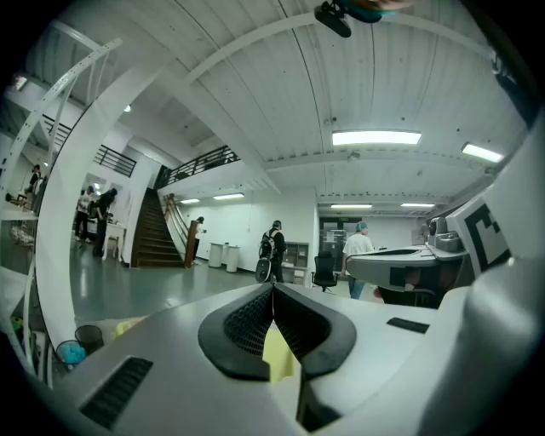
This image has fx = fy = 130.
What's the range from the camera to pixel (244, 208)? It's about 408.9 centimetres away.
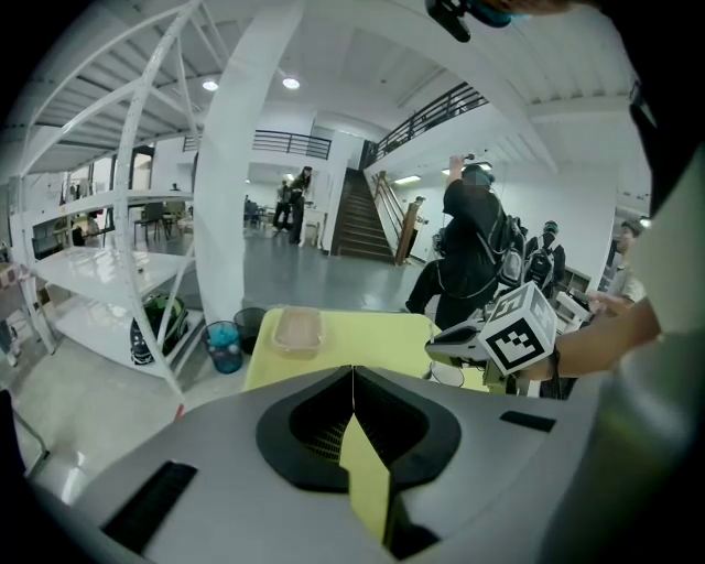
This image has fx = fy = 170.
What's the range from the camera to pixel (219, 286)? It's about 88.6 centimetres away.
